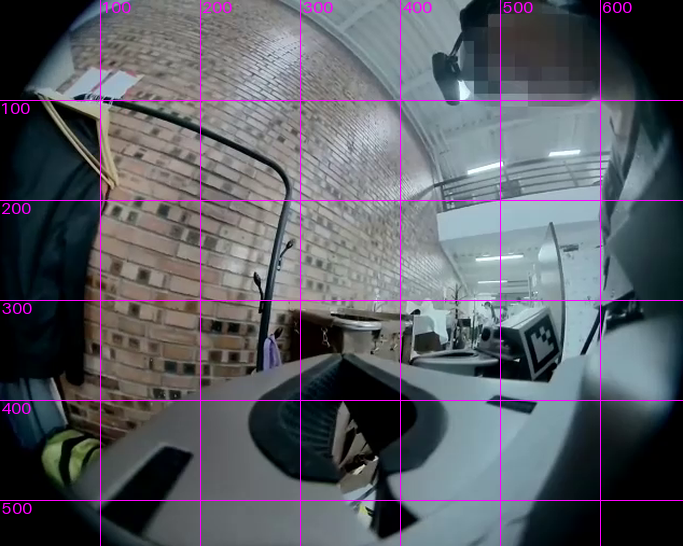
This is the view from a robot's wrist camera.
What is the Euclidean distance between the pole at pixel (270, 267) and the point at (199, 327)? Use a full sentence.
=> The Euclidean distance from the pole at pixel (270, 267) to the point at (199, 327) measures 38 cm.
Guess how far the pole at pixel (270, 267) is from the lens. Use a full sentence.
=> The pole at pixel (270, 267) has a depth from the camera of 47 cm.
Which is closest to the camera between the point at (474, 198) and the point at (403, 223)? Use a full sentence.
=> In the comparison between the point at (474, 198) and the point at (403, 223), the closer to the camera is the point at (403, 223).
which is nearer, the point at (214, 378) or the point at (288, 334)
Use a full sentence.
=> In the comparison between the point at (214, 378) and the point at (288, 334), the closer to the camera is the point at (214, 378).
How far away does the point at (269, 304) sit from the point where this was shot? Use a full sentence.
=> Looking through the camera, the point at (269, 304) is about 46 cm away.
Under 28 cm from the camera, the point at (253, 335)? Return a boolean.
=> False
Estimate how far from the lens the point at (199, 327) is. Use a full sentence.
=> The distance from the camera to the point at (199, 327) comes out to 48 cm.
